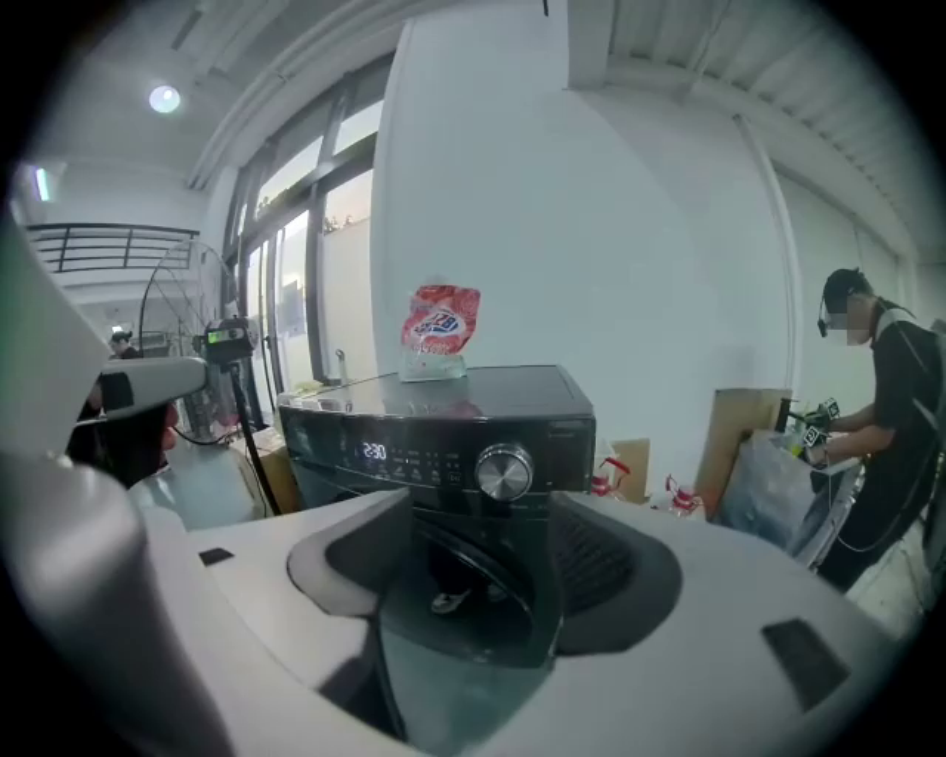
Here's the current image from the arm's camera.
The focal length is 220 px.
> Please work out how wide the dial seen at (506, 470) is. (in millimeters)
Around 65 mm, I'd say.
